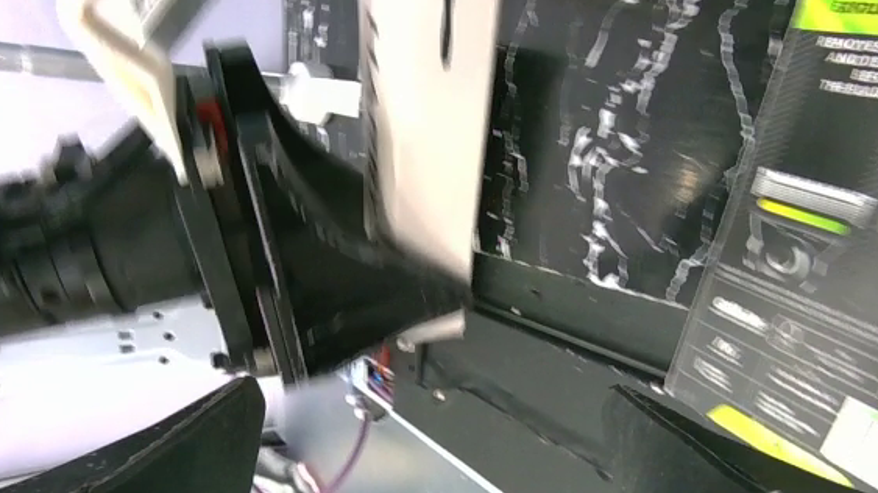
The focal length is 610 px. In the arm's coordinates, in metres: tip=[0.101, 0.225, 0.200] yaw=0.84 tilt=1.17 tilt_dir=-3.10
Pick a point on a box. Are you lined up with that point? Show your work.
Box: pixel (803, 350)
Where the gripper would land if lowered straight down: (748, 343)
Gap right in the image ≈ 0.019 m
Gap up in the image ≈ 0.001 m
Image right, in the arm's axes = (cos(yaw), sin(yaw)) = (cos(0.84), sin(0.84)) = (0.667, 0.745)
Image up, in the arm's axes = (-sin(yaw), cos(yaw)) = (-0.745, 0.667)
Move = gap right × image right + gap up × image up = 0.019 × (0.667, 0.745) + 0.001 × (-0.745, 0.667) = (0.012, 0.015) m
New position = tip + move = (0.101, 0.225) + (0.012, 0.015) = (0.113, 0.240) m
Distance to move = √(0.012² + 0.015²) = 0.019 m
Lined up (within 0.02 m)? 0.019 < 0.02, so yes
